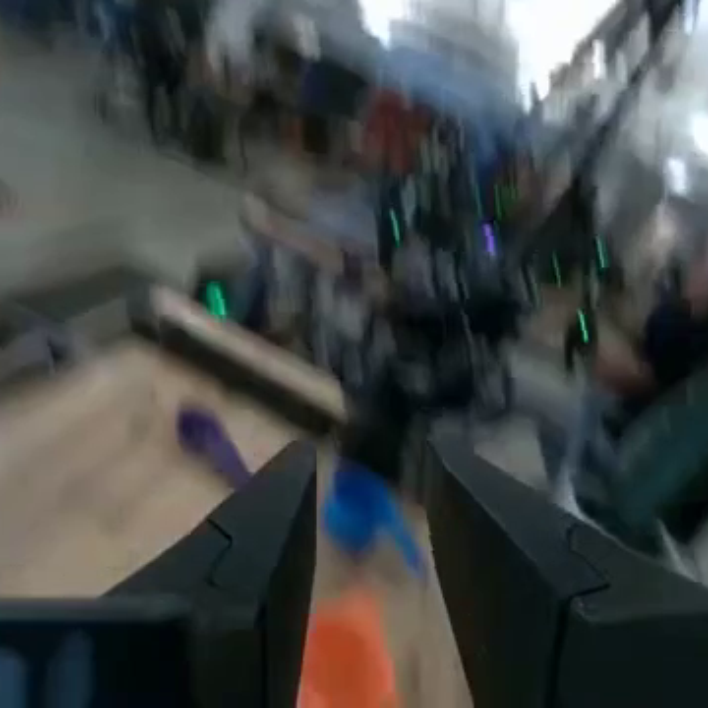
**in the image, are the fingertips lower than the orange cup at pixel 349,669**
no

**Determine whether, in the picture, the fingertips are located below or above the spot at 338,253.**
below

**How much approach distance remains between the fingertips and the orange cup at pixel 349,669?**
25.1 cm

